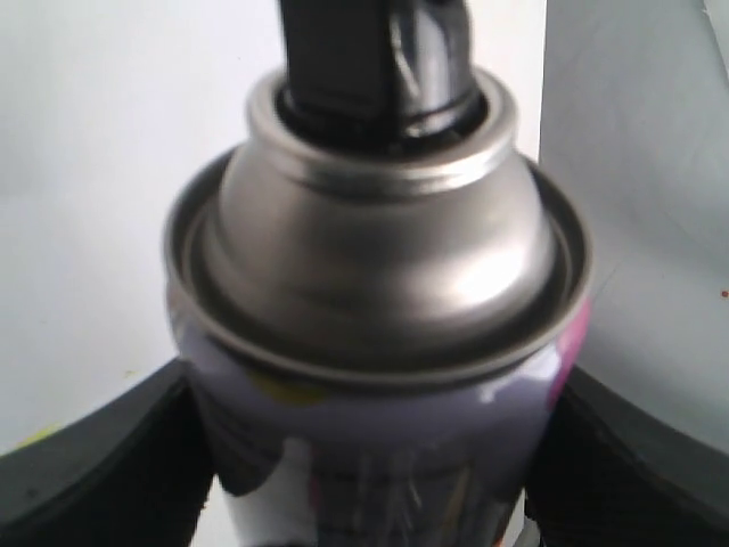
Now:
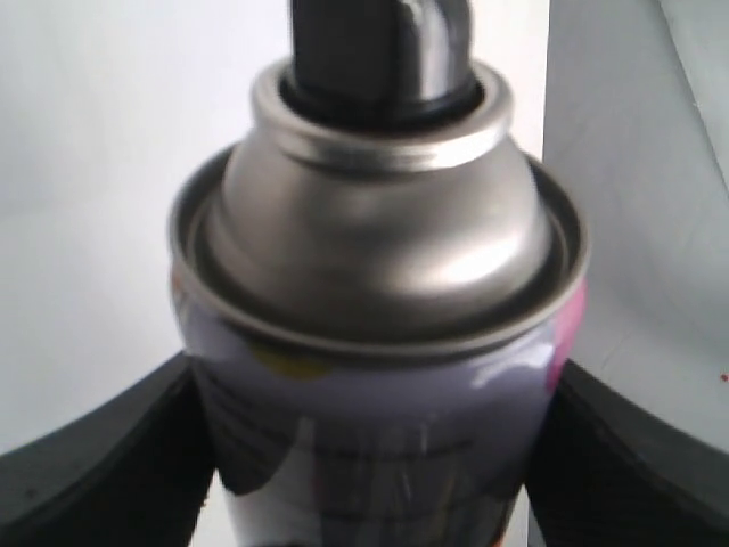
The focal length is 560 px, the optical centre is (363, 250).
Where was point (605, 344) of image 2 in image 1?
[606, 267]
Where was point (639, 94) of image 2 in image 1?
[646, 1]
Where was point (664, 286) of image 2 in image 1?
[667, 205]
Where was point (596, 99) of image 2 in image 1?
[600, 9]
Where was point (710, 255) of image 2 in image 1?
[715, 171]
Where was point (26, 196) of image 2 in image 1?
out of view
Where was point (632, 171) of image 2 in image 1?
[637, 86]
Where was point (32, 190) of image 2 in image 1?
out of view
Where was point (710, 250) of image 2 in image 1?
[715, 165]
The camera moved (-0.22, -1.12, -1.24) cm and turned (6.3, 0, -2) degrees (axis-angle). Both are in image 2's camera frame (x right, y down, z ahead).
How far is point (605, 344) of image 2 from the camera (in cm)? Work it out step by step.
Match in image 1: (606, 267)
Lens distortion: small
Corrected for the turn = (606, 267) rotated by (-6.3, 0, 2) degrees = (607, 338)
Disparity in y = 338 - 344 = -6 px, too small to triangulate
Depth by eye: about 82.2 cm
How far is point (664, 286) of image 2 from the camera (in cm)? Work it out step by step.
Match in image 1: (667, 205)
Lens distortion: small
Corrected for the turn = (667, 205) rotated by (-6.3, 0, 2) degrees = (667, 277)
Disparity in y = 277 - 286 = -9 px, too small to triangulate
Depth by eye: about 73.9 cm
